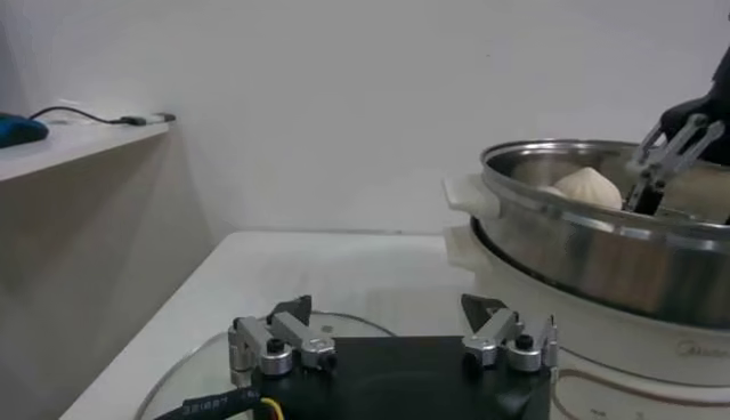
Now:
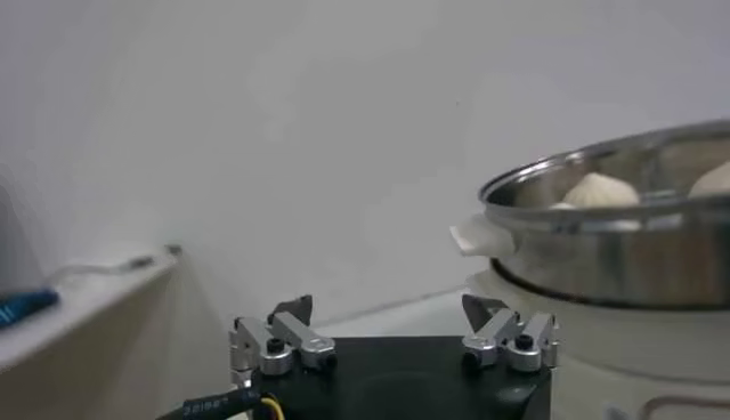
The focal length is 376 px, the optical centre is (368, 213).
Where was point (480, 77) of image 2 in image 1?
[522, 36]
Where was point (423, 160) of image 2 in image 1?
[438, 104]
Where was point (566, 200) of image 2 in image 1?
[558, 186]
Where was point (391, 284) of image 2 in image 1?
[371, 213]
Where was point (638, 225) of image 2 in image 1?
[611, 228]
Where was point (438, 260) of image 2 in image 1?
[421, 204]
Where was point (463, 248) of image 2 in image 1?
[452, 201]
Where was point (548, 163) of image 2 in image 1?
[554, 145]
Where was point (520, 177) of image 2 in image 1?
[525, 150]
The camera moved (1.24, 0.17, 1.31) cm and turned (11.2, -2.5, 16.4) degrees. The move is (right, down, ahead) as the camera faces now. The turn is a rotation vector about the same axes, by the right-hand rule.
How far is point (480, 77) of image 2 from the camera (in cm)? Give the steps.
Same point in image 1: (522, 36)
Lens distortion: small
With the camera's turn undone = (522, 36) rotated by (-11.2, 2.5, -16.4) degrees = (485, 81)
Parallax in x = 485 - 480 = 5 px, too small to triangulate
Estimated depth ≈ 61.8 cm
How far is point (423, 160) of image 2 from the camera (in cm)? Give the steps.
Same point in image 1: (438, 104)
Lens distortion: small
With the camera's turn undone = (438, 104) rotated by (-11.2, 2.5, -16.4) degrees = (429, 162)
Parallax in x = 429 - 423 = 6 px, too small to triangulate
Estimated depth ≈ 64.7 cm
